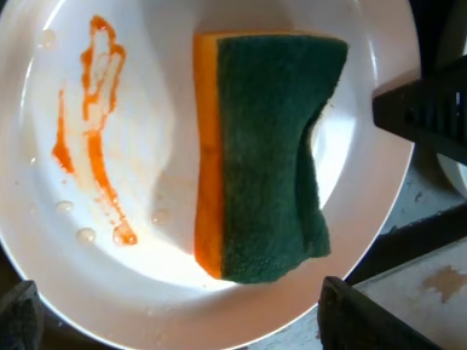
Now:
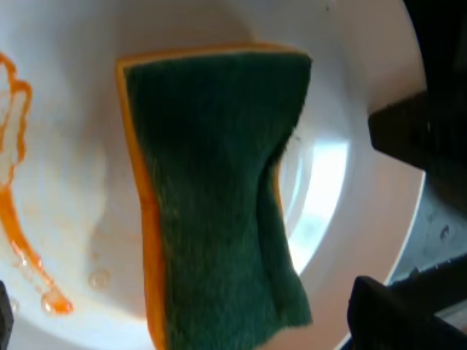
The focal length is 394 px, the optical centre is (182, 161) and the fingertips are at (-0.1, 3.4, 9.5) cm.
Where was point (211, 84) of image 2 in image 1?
[283, 55]
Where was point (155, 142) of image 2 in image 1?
[234, 99]
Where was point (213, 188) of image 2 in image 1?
[274, 139]
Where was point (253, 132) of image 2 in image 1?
[306, 97]
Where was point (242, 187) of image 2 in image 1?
[294, 139]
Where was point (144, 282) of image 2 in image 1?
[196, 221]
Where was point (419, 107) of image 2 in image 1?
[414, 91]
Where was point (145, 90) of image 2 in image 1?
[236, 56]
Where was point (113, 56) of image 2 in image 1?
[189, 31]
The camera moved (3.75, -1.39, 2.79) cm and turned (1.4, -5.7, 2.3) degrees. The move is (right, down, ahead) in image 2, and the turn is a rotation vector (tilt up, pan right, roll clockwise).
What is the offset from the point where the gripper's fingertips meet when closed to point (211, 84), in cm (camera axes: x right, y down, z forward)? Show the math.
Match in image 1: (283, 55)
Lens distortion: small
With the camera's turn undone = (283, 55) rotated by (-1.4, 5.7, -2.3) degrees = (321, 57)
Disparity in x = 321 - 211 = 110 px
Pixels from centre = 321 - 182 = 139 px
Depth = (focal length * move right - pixels from centre * move ahead) / disparity = (394 * 3.75 - 139 * 2.79) / 110 = (1477.5 - 387.81) / 110 = 1089.69 / 110 = 9.9 cm
Right of the camera = (x - centre x) * depth / focal length = (211 - 182) * 9.9 / 394 = 0.7 cm
Down from the camera = (y - centre y) * depth / focal length = (84 - 161) * 9.9 / 394 = -1.9 cm
From the fingertips = (right, down, depth) - fingertips = (0.7, -1.9, 9.9) - (-0.1, 3.4, 9.5) = (0.8, -5.3, 0.4) cm
Between the fingers? no
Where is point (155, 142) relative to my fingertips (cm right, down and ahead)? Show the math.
Match in image 1: (234, 99)
Lens distortion: small
With the camera's turn undone = (234, 99) rotated by (-1.4, 5.7, -2.3) degrees = (272, 105)
Disparity in x = 272 - 155 = 117 px
Pixels from centre = 272 - 182 = 90 px
Depth = (focal length * move right - pixels from centre * move ahead) / disparity = (394 * 3.75 - 90 * 2.79) / 117 = (1477.5 - 251.1) / 117 = 1226.4 / 117 = 10.5 cm
Right of the camera = (x - centre x) * depth / focal length = (155 - 182) * 10.5 / 394 = -0.7 cm
Down from the camera = (y - centre y) * depth / focal length = (142 - 161) * 10.5 / 394 = -0.5 cm
From the fingertips = (right, down, depth) - fingertips = (-0.7, -0.5, 10.5) - (-0.1, 3.4, 9.5) = (-0.6, -3.9, 1.0) cm
Between the fingers? no
